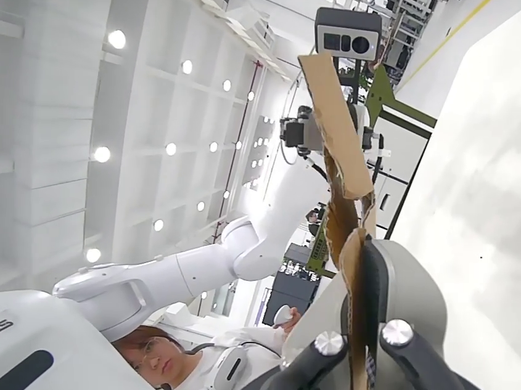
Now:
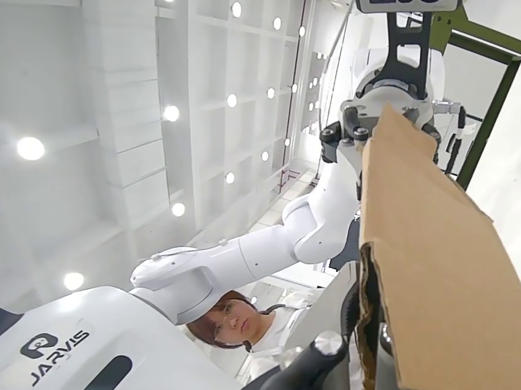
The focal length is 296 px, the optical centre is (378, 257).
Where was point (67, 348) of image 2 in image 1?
out of view
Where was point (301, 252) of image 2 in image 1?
[241, 266]
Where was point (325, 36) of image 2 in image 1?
[272, 103]
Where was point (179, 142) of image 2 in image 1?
[105, 184]
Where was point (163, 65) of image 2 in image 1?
[100, 106]
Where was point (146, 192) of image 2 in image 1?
[57, 233]
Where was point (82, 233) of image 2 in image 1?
out of view
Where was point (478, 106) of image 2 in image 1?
[404, 172]
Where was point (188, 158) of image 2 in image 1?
[112, 201]
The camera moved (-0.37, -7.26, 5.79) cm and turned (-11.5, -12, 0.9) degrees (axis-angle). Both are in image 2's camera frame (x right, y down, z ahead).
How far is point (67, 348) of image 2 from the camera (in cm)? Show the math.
Same point in image 1: out of view, so can't triangulate
Depth ≈ 28.7 cm
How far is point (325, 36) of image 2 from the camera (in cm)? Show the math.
Same point in image 1: (272, 103)
Lens distortion: too large to triangulate
Depth ≈ 571.7 cm
